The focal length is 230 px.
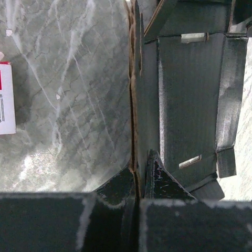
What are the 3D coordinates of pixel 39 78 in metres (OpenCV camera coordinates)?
(-0.051, -0.029, 0.145)

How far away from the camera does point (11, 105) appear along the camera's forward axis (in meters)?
0.129

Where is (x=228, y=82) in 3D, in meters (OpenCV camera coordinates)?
(0.102, -0.043, 0.214)

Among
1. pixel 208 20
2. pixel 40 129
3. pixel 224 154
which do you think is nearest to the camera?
pixel 40 129

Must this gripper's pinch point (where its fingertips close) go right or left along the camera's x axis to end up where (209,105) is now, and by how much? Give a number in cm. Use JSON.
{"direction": "right", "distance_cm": 6.7}

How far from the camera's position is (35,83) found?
14.5 cm

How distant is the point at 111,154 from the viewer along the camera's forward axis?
18.7 cm

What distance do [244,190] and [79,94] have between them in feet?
0.960

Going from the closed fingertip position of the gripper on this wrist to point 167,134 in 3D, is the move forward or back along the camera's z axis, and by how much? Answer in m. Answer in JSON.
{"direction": "forward", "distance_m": 0.056}

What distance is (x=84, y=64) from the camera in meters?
0.154

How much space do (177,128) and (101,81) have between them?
0.086 meters

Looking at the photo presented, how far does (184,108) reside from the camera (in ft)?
0.665

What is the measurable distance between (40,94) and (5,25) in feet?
0.131

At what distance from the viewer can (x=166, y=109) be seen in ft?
0.641

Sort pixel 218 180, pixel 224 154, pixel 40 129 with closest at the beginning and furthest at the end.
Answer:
pixel 40 129, pixel 224 154, pixel 218 180

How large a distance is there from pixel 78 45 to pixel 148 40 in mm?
52

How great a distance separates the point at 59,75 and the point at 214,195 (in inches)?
8.23

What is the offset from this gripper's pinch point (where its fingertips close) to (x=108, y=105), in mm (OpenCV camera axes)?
(-27, -33, 23)

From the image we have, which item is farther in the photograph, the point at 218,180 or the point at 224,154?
the point at 218,180

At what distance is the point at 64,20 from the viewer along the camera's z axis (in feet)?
0.461

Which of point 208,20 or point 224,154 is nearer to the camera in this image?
point 208,20

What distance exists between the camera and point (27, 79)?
14.2cm

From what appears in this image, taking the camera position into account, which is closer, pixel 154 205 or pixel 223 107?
pixel 154 205

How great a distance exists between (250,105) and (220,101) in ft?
0.231

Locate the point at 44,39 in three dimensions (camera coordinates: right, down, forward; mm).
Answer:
(-47, -51, 139)

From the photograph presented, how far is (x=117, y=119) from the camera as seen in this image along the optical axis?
0.587ft

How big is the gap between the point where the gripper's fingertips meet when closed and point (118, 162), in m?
0.050
